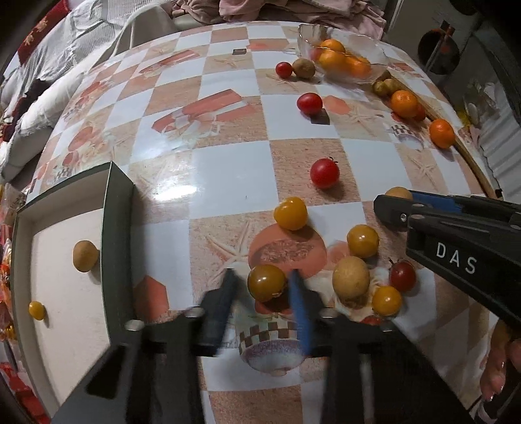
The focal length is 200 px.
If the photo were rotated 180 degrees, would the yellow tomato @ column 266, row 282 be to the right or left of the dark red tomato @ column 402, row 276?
right
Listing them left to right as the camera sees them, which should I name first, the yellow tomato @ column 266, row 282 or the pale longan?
the yellow tomato
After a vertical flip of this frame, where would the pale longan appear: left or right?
right
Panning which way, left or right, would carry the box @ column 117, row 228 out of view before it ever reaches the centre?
right
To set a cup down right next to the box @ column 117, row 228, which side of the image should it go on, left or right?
left
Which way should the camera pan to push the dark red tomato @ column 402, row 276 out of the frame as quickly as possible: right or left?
left
